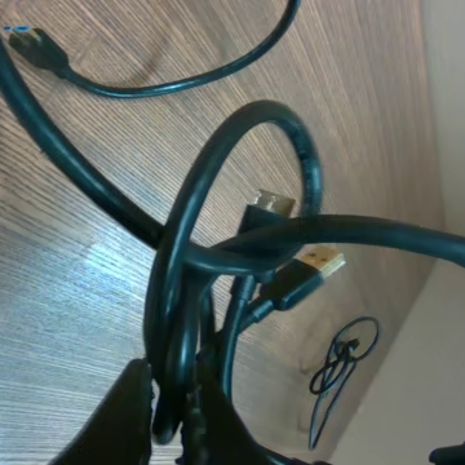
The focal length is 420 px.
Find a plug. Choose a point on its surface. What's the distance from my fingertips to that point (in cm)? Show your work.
Where the fingertips would meet: at (168, 382), depth ≈ 9.5 cm
Plug: at (35, 45), depth ≈ 17.9 cm
Ahead = object depth - fingertip depth = 17.9 - 9.5 = 8.4 cm
Right of the fingertips ≈ -5.8 cm
Down from the fingertips ≈ -11.5 cm
Distance = sqrt(ahead^2 + right^2 + down^2) = sqrt(8.4^2 + (-5.8)^2 + (-11.5)^2) = 15.4 cm
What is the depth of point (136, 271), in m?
0.28
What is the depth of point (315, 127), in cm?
37.1
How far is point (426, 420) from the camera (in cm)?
80.4
